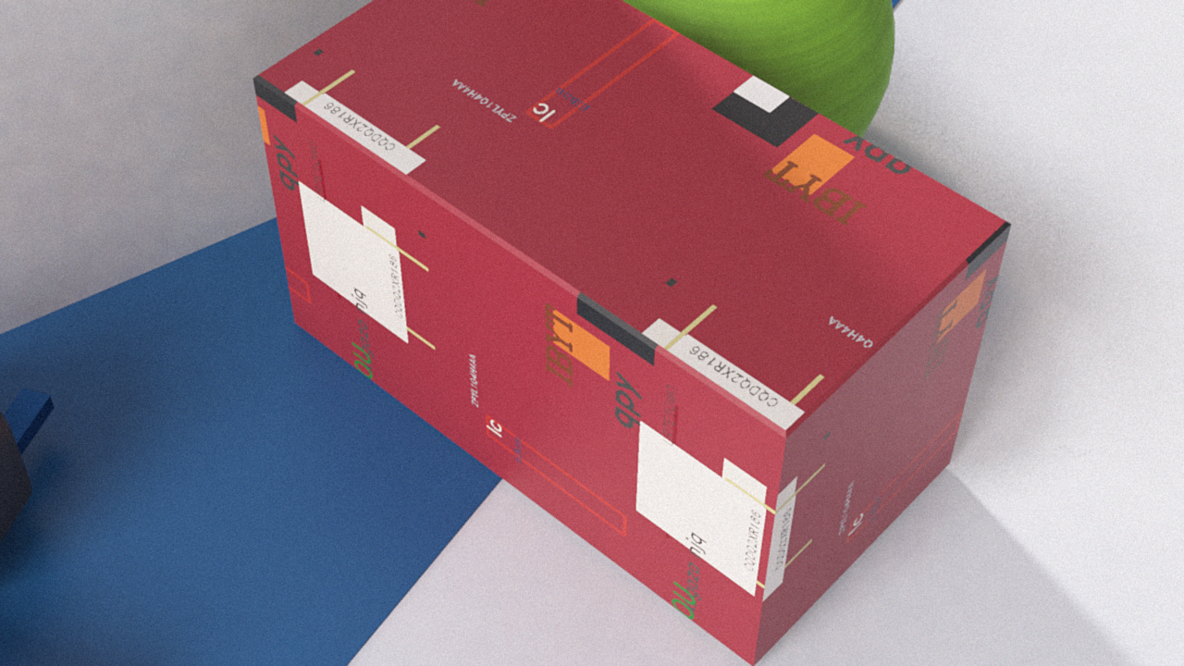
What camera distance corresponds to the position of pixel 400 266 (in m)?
0.354

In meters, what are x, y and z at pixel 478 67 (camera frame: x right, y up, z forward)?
(-0.022, 0.051, 0.352)

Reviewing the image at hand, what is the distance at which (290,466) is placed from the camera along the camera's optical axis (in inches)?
14.95

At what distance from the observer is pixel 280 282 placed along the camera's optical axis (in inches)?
16.27

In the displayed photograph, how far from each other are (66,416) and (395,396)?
6.9 cm

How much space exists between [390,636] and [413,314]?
6.2 centimetres

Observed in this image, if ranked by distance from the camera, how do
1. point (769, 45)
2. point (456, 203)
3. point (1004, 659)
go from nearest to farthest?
point (456, 203) → point (1004, 659) → point (769, 45)

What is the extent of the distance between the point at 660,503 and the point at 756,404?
4.5 centimetres

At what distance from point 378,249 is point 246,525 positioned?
6.3cm

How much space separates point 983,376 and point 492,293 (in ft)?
0.399

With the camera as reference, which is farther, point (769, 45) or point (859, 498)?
point (769, 45)

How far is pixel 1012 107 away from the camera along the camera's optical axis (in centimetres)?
45.5

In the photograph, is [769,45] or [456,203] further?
[769,45]

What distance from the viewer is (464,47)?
1.169ft

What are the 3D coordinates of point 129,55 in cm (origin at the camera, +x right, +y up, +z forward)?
(-9.3, 5.6, 37.2)

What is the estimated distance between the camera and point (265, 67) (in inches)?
15.55

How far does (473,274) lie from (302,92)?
4.9cm

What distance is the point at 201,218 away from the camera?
0.414 meters

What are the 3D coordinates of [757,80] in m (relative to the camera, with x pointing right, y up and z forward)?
(0.031, 0.048, 0.351)

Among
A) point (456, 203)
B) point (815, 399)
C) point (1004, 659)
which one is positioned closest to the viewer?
point (815, 399)

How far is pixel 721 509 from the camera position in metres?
0.323

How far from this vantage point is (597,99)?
347mm

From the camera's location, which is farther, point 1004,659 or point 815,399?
point 1004,659
